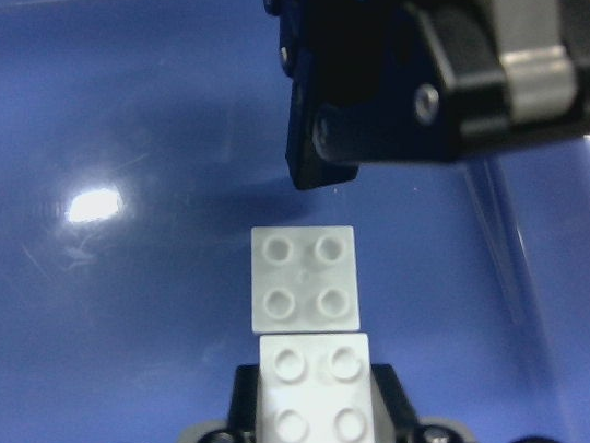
Q: How far is the surface at (126, 201) from where the picture was taken?
(A) 18 centimetres
(B) 7 centimetres
(C) 11 centimetres
(D) 28 centimetres
A: A
Q: The surface at (74, 217) to the surface at (109, 414), how far?
(A) 7 centimetres
(B) 20 centimetres
(C) 12 centimetres
(D) 4 centimetres
A: A
Q: closer one? the surface at (372, 161) / the surface at (74, 217)
(A) the surface at (372, 161)
(B) the surface at (74, 217)
A: A
Q: Give me the range from the camera to the surface at (583, 327).
(A) 16 centimetres
(B) 8 centimetres
A: A
